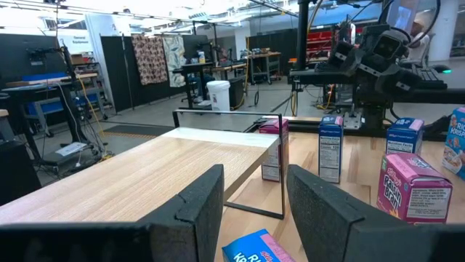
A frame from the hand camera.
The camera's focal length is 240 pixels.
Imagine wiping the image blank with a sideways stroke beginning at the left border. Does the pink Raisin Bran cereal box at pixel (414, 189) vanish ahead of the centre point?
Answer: no
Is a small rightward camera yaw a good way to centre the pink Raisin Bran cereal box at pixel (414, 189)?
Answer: yes
